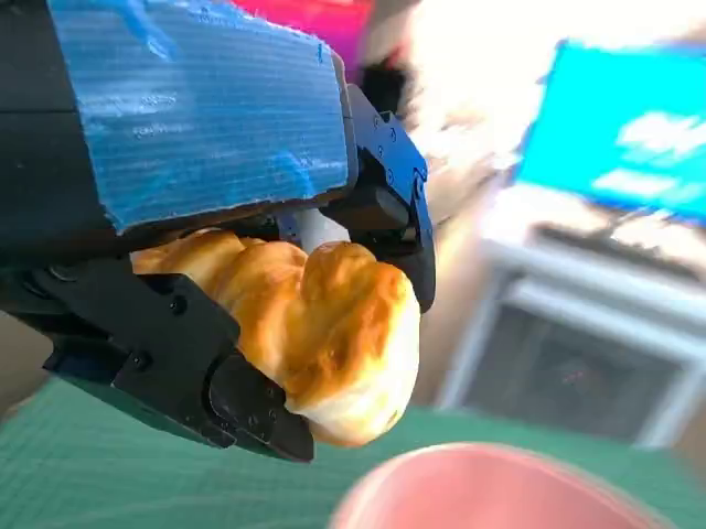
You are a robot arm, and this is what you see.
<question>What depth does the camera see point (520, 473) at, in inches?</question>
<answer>9.4 in</answer>
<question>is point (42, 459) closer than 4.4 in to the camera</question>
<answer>no</answer>
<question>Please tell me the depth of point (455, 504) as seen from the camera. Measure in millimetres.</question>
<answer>232 mm</answer>
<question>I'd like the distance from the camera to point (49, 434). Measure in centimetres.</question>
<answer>29.5 cm</answer>
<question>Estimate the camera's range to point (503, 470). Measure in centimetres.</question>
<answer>23.8 cm</answer>
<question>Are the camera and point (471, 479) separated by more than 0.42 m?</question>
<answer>no</answer>
